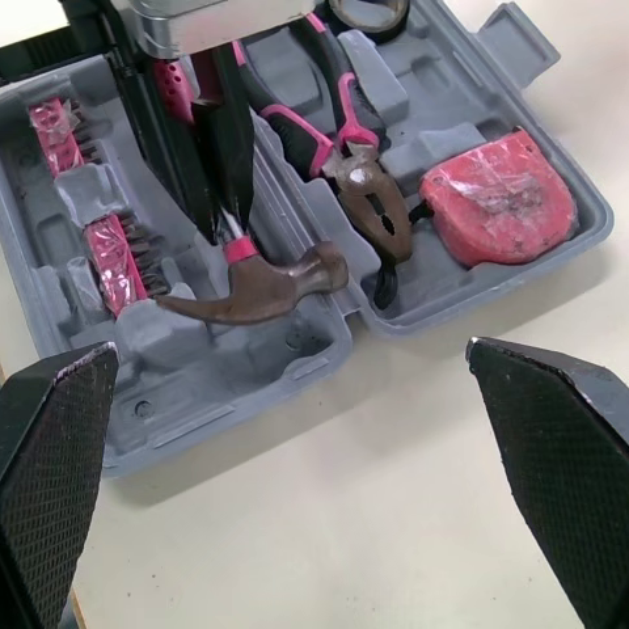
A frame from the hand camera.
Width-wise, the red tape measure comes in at 0.06 m.
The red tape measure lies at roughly 0.22 m from the camera.
